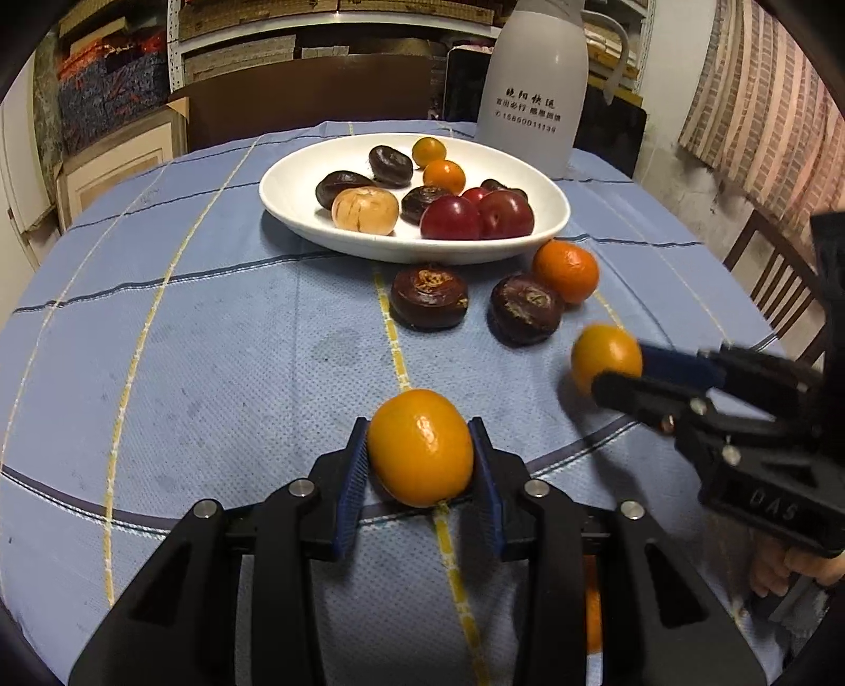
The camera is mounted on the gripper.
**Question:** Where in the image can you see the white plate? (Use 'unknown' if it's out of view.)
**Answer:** (296, 174)

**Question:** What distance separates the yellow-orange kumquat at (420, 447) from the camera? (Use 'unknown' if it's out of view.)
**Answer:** 9.6 cm

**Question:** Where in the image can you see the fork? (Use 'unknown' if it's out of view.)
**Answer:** unknown

